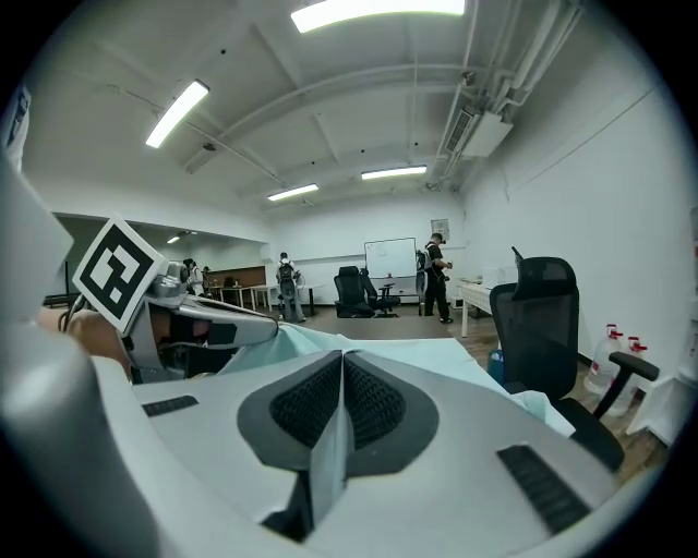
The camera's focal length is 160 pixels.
more remote of the spot at pixel (383, 324) and the spot at pixel (484, 301)	the spot at pixel (484, 301)
the spot at pixel (269, 134) camera range	6.8 ft
the spot at pixel (422, 192) or the spot at pixel (351, 310) farther away	the spot at pixel (422, 192)
depth to the spot at pixel (447, 259)	11.8 ft
depth at the spot at pixel (397, 283)	12.8 ft
true distance the spot at pixel (269, 134) to the spot at pixel (484, 301)	12.6 ft
est. distance the spot at pixel (447, 259) to the spot at pixel (397, 283)	4.5 ft
